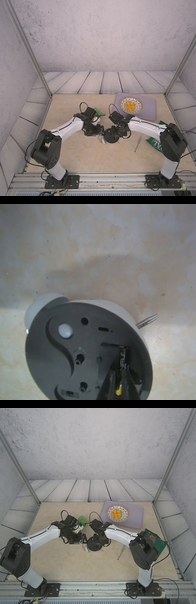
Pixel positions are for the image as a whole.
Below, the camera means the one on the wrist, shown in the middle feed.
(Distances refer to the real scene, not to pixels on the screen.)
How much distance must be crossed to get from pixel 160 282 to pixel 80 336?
0.095 metres

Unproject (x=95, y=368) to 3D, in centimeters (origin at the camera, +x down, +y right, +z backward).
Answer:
(5.3, -0.1, -9.3)

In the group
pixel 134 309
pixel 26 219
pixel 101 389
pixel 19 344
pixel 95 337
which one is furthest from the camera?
pixel 19 344

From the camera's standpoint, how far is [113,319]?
79mm

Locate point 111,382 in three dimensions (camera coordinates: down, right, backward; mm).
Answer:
(52, 10, -73)

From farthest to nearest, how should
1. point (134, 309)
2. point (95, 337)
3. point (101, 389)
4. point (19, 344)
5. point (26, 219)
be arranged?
point (19, 344) → point (26, 219) → point (134, 309) → point (95, 337) → point (101, 389)

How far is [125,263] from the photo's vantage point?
11.7 cm

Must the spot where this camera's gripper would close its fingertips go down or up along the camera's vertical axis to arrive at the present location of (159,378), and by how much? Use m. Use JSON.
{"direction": "down", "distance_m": 0.041}

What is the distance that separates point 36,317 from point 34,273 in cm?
8.8

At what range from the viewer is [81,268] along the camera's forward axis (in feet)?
0.449

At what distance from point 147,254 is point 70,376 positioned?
0.130 metres

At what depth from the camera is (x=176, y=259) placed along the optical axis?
98mm

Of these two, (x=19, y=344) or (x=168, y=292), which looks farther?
(x=19, y=344)

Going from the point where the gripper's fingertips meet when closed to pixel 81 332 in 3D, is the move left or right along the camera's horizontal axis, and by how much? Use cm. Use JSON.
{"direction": "left", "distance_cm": 3.0}

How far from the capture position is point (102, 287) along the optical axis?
132 millimetres

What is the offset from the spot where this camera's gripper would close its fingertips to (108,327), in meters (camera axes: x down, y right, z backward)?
(-0.038, -0.010, 0.008)

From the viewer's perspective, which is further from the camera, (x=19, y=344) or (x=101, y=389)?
(x=19, y=344)

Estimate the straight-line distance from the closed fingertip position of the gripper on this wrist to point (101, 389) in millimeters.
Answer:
29

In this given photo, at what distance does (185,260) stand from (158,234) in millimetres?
36

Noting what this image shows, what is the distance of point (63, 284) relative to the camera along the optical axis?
151 millimetres

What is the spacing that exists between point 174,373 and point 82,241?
0.188 metres

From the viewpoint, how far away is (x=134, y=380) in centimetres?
8.1

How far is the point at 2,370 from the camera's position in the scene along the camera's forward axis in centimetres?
23.7

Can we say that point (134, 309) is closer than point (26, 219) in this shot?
Yes

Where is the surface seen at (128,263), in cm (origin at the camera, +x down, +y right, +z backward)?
(-3.8, 3.3, -11.6)

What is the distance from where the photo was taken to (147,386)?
7.8cm

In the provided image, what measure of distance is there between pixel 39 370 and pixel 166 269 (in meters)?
0.149
